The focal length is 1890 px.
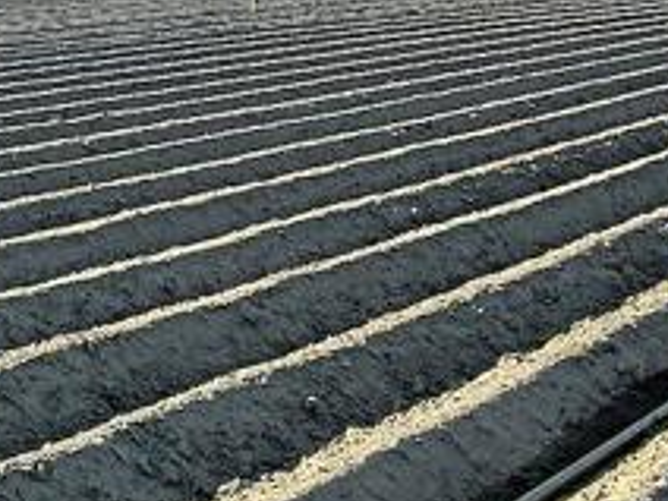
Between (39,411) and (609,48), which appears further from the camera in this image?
(609,48)

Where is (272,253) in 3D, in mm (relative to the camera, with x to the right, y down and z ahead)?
(-340, 18, 10404)

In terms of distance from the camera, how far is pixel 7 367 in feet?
25.4

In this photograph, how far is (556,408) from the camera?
786 centimetres

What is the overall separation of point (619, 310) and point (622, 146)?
5.25 metres

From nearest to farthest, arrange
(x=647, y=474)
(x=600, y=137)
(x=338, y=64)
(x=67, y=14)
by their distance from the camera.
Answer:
(x=647, y=474) < (x=600, y=137) < (x=338, y=64) < (x=67, y=14)

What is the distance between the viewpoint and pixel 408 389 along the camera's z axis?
815 centimetres

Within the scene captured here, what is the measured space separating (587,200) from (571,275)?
2281mm

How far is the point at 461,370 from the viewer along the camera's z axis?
8.50 meters

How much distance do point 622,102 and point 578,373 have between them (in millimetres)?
8973

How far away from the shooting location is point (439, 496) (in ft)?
22.4

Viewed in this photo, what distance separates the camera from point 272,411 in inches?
298

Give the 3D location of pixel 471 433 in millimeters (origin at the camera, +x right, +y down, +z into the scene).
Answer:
(529, 709, 7357)

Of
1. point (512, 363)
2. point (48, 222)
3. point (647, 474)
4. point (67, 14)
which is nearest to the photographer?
point (647, 474)

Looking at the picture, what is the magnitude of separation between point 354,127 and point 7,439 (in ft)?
28.1

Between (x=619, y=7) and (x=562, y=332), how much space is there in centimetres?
2173

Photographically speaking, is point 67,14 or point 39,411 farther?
point 67,14

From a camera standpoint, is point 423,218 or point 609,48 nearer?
point 423,218

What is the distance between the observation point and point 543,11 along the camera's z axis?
2959 cm

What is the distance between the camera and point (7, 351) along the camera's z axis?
27.4 feet

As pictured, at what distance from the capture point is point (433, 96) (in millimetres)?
16924

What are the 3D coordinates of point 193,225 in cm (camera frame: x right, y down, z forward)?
(-83, -15, 1116)

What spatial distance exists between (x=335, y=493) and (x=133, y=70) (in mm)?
13642
